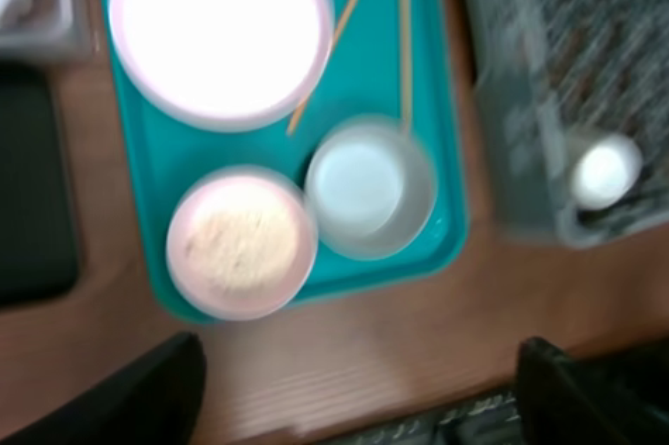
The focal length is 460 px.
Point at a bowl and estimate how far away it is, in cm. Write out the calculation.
Position in the image: (245, 196)
Endpoints: (166, 242), (317, 242)
Span in pixels = 317 − 166 = 151 px
Real span ≈ 12.3 cm
Distance = focal length × real span / span in pixels = 460 × 12.3 / 151 = 37.5 cm
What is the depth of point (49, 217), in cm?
37.7
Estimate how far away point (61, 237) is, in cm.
38.0
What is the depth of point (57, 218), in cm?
37.8
